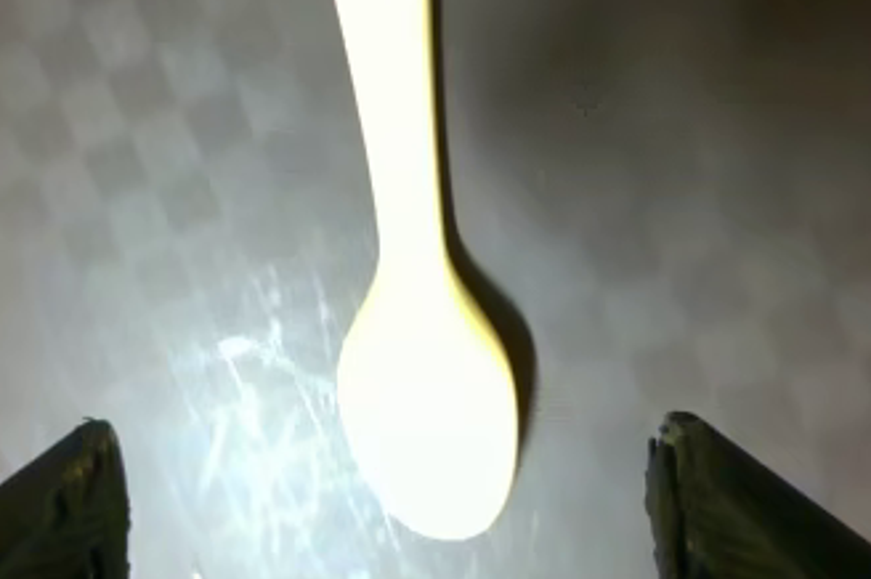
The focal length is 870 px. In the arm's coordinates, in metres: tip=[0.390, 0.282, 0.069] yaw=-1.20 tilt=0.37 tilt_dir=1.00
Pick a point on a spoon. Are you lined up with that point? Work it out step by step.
Spoon: pixel (423, 365)
Spot straight below the gripper: (455, 313)
Gap right in the picture ≈ -0.006 m
Gap up in the picture ≈ -0.012 m
Picture right, in the arm's axes = (cos(yaw), sin(yaw)) = (cos(-1.20), sin(-1.20)) = (0.362, -0.932)
Picture up, in the arm's axes = (-sin(yaw), cos(yaw)) = (0.932, 0.362)
Move = gap right × picture right + gap up × picture up = -0.006 × (0.362, -0.932) + (-0.012) × (0.932, 0.362) = (-0.013, 0.001) m
Goal = tip + move = (0.390, 0.282) + (-0.013, 0.001) = (0.377, 0.283) m
Distance to move = √((-0.013)² + 0.001²) = 0.013 m
Lined up (within 0.02 m)? 0.013 < 0.02, so yes
